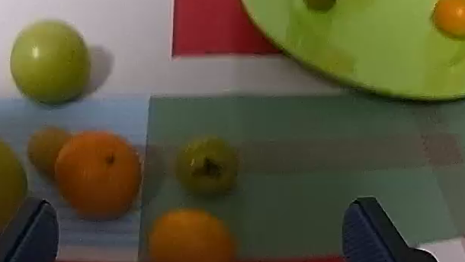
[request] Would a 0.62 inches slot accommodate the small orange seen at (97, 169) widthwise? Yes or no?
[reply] No.
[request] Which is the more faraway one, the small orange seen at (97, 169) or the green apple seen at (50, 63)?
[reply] green apple
